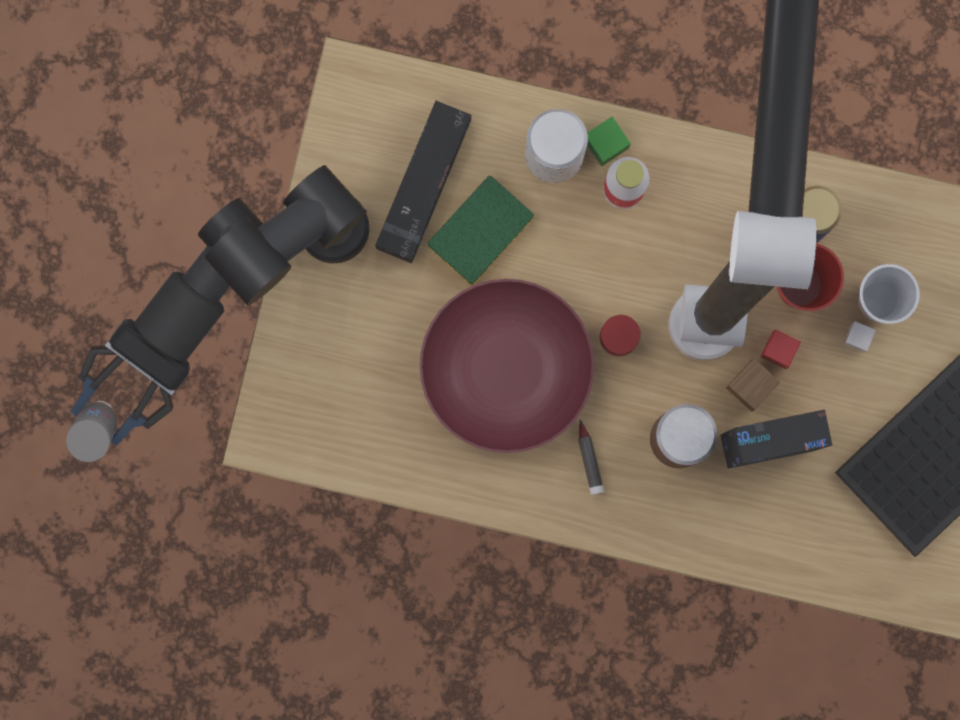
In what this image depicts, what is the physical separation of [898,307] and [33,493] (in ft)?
4.841

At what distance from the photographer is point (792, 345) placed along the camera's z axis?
3025 mm

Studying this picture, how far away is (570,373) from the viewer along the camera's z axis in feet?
9.966

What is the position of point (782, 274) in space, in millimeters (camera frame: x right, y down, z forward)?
(261, -74, 2335)

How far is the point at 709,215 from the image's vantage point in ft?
10.065

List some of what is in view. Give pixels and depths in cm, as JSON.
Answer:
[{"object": "block", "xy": [752, 385], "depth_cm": 301.3}, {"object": "cube", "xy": [859, 337], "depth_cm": 303.2}]

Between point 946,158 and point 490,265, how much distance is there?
1183 mm

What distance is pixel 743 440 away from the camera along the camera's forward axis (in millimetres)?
2876

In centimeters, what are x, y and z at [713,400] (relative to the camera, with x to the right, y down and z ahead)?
(26.3, 4.6, 305.3)

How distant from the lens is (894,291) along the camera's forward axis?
3.057 m

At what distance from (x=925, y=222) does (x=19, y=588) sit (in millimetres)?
1553

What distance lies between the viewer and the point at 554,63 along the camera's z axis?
4.011 metres

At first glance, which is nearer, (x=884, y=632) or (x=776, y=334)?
(x=776, y=334)

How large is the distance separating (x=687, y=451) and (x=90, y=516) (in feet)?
4.303

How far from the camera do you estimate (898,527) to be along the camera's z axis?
302.9cm

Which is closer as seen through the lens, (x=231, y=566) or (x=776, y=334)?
(x=776, y=334)

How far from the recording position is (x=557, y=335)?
3.044 m
